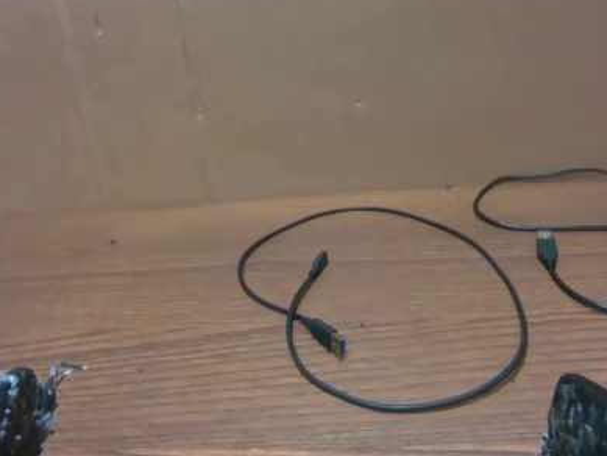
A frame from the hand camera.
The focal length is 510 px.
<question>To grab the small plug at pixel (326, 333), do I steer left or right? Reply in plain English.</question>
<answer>Relative to the gripper, the small plug at pixel (326, 333) is on the right.</answer>
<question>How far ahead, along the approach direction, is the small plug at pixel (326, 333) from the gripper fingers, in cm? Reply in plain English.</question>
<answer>Along the gripper's pointing direction, the small plug at pixel (326, 333) lies ahead of the fingertips by 24.1 cm.</answer>
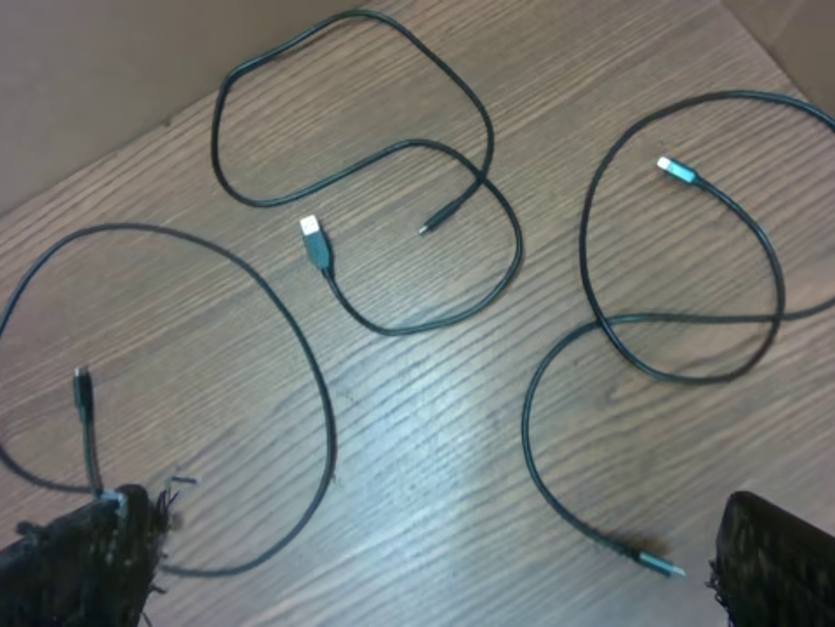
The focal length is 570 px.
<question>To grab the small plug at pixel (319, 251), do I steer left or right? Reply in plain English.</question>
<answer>Relative to the gripper, the small plug at pixel (319, 251) is on the left.</answer>
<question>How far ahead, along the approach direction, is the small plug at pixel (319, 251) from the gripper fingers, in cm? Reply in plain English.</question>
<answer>Along the gripper's pointing direction, the small plug at pixel (319, 251) lies ahead of the fingertips by 33.2 cm.</answer>
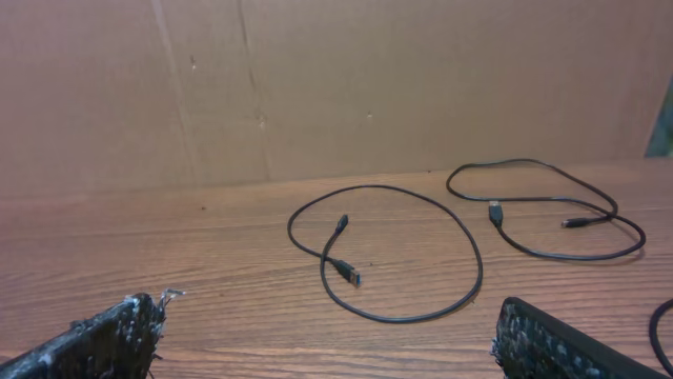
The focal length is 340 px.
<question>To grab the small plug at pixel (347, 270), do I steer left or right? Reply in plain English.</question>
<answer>Relative to the gripper, the small plug at pixel (347, 270) is on the right.</answer>
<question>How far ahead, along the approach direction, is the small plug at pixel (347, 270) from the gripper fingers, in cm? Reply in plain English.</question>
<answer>Along the gripper's pointing direction, the small plug at pixel (347, 270) lies ahead of the fingertips by 24.1 cm.</answer>
